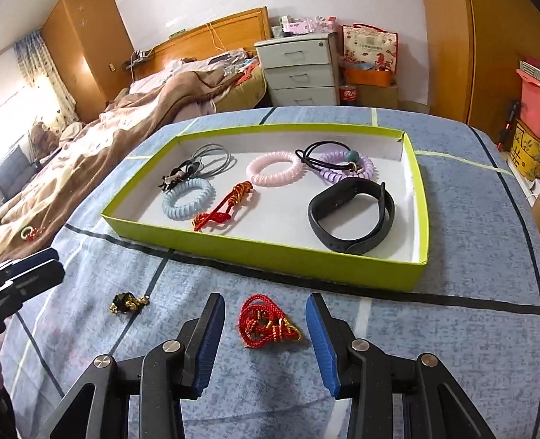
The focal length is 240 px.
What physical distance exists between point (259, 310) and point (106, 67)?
2.494 meters

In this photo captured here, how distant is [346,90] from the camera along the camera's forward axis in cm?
121.9

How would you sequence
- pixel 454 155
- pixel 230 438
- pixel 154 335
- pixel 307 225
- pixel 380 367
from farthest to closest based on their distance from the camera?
pixel 454 155 > pixel 307 225 > pixel 154 335 > pixel 230 438 > pixel 380 367

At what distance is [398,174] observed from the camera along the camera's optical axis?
195 millimetres

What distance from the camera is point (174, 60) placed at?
1603mm

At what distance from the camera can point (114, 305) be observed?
0.499 ft

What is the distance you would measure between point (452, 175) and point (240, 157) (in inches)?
9.00

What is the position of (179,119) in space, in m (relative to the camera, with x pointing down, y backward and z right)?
(-0.344, -0.721, -0.302)

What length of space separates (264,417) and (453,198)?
215mm

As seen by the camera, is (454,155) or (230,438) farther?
(454,155)

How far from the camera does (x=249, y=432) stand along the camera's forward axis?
0.086 m

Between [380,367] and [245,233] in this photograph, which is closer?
[380,367]

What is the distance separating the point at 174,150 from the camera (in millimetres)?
292

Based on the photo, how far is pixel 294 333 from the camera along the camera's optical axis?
0.379 feet

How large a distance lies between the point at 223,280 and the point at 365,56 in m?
1.549

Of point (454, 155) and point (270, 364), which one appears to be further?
point (454, 155)

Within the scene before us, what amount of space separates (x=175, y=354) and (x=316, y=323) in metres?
0.058

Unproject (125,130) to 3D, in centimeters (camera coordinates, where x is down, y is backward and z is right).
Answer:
(-34.9, -74.2, -53.8)

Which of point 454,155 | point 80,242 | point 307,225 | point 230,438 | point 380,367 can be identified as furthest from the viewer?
point 80,242

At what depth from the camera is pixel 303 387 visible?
0.101 metres

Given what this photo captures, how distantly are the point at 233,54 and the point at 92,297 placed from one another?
1617 millimetres

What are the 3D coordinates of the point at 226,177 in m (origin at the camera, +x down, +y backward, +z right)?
(-0.044, -0.242, -0.045)

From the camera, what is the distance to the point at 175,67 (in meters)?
1.498
